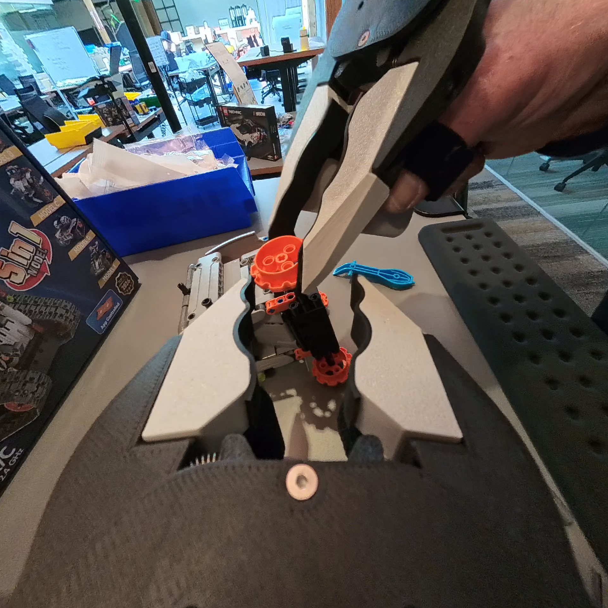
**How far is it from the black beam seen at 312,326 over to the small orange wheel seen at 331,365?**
Estimated: 0.053 m.

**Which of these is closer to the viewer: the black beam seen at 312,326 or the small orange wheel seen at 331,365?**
The black beam is nearer the lens.

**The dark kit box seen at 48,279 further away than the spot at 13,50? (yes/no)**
No

